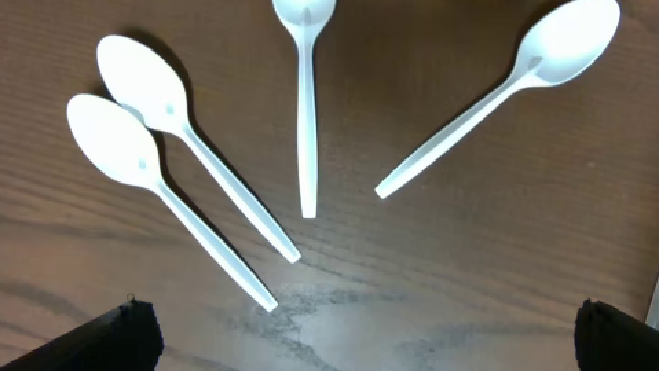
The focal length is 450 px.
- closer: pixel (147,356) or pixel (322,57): pixel (147,356)
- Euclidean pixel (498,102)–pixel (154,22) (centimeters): 20.9
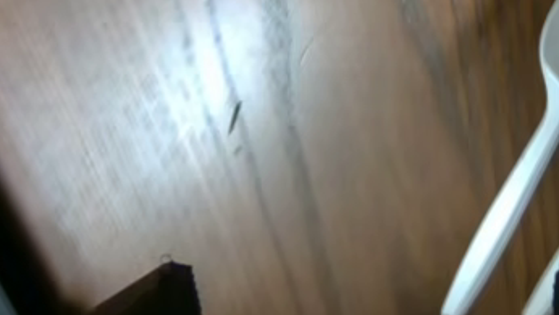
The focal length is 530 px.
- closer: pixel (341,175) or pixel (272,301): pixel (341,175)
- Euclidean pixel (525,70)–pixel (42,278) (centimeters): 23.6
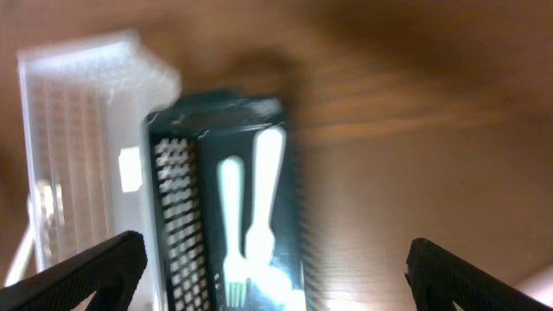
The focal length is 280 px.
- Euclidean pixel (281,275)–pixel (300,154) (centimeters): 13.3
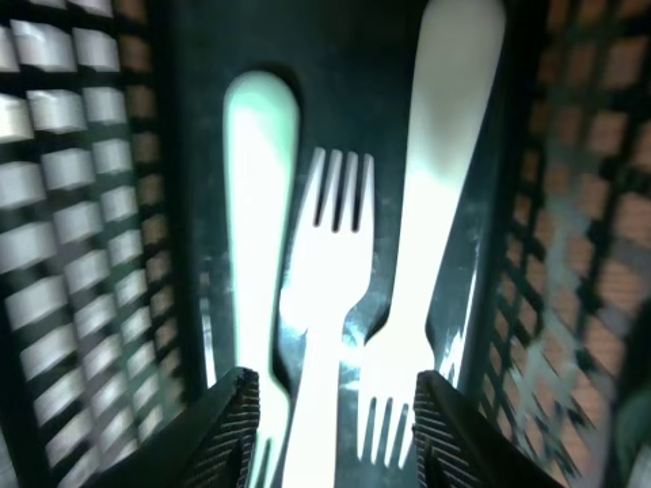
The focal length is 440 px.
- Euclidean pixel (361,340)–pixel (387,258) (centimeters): 3.4
